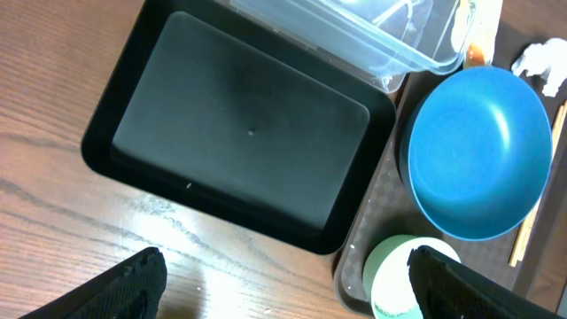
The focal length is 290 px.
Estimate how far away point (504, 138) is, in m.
0.378
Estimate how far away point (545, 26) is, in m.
0.398
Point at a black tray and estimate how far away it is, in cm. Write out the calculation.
Pixel: (239, 128)
Edge pixels: (115, 70), (369, 178)
Size in the image = sqrt((369 - 115)**2 + (178 - 70)**2) = 276 px
Real size ~ 28.9 cm
Depth = focal length * real size / size in the image = 290 * 28.9 / 276 = 30.4 cm
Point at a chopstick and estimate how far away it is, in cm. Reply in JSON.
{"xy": [523, 239], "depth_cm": 40.8}
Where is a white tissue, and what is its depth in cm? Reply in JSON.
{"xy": [542, 62], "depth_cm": 38.0}
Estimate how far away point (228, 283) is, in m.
0.326
